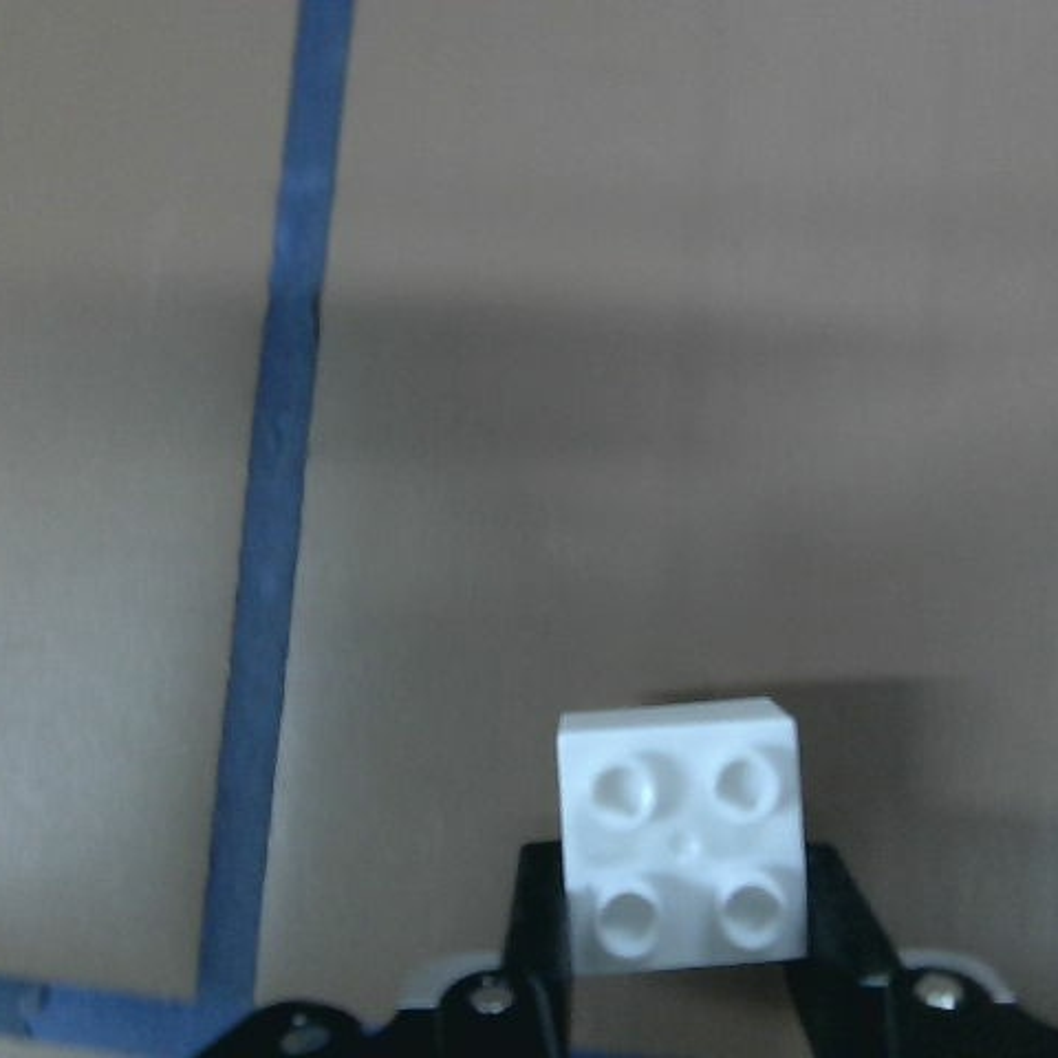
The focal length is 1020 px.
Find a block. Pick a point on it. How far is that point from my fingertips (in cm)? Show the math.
Where the fingertips would meet: at (690, 898), depth ≈ 16.0 cm
Block: at (682, 794), depth ≈ 14.0 cm
Forward = object depth - fingertip depth = 14.0 - 16.0 = -2.0 cm
Right of the fingertips ≈ -0.3 cm
Down from the fingertips ≈ -2.2 cm
Total distance = sqrt(forward^2 + right^2 + down^2) = sqrt((-2.0)^2 + (-0.3)^2 + (-2.2)^2) = 3.0 cm
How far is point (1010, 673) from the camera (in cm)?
17.7
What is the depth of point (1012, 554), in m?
0.179
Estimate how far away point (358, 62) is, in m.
0.197
